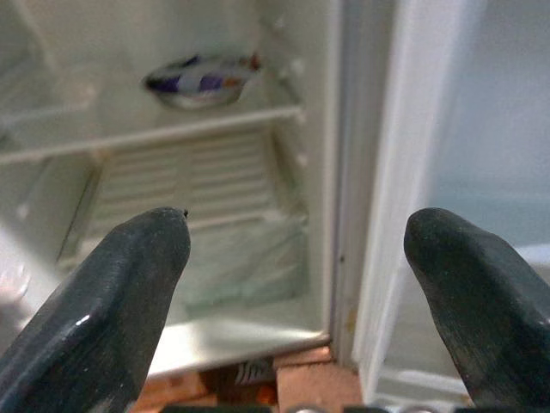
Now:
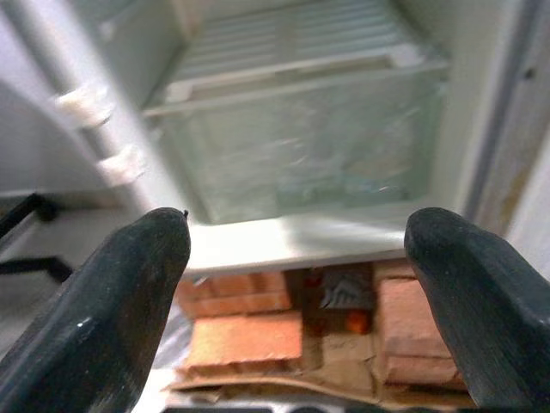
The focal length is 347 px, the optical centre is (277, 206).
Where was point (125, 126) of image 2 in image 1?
[42, 286]
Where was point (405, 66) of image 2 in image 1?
[273, 222]
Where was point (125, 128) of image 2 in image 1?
[42, 288]
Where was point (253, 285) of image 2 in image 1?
[171, 381]
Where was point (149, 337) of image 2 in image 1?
on the gripper
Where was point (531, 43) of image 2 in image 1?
[340, 242]
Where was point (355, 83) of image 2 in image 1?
[238, 233]
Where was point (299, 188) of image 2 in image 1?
[204, 298]
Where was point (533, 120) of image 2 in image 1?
[350, 284]
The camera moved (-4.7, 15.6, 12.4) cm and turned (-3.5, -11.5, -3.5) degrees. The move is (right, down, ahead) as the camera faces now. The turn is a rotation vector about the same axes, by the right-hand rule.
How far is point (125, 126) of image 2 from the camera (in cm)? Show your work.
In image 1: (42, 286)
Lens distortion: small
Without the rotation = (42, 286) rotated by (3.5, 11.5, 3.5) degrees = (131, 246)
Parallax in y = 246 - 126 = 120 px
Pixels from centre = 246 - 206 = 40 px
Depth = (focal length · move down - pixels from centre · move ahead) / parallax = (347 · 15.6 - 40 · 12.4) / 120 = (5413.2 - 496) / 120 = 4917.2 / 120 = 41.0 cm
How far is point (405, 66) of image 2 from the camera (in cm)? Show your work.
In image 1: (273, 222)
Lens distortion: small
Without the rotation = (273, 222) rotated by (3.5, 11.5, 3.5) degrees = (343, 203)
Parallax in y = 203 - 66 = 137 px
Pixels from centre = 203 - 206 = -3 px
Depth = (focal length · move down - pixels from centre · move ahead) / parallax = (347 · 15.6 - (-3) · 12.4) / 137 = (5413.2 - (-37.2)) / 137 = 5450.4 / 137 = 39.8 cm
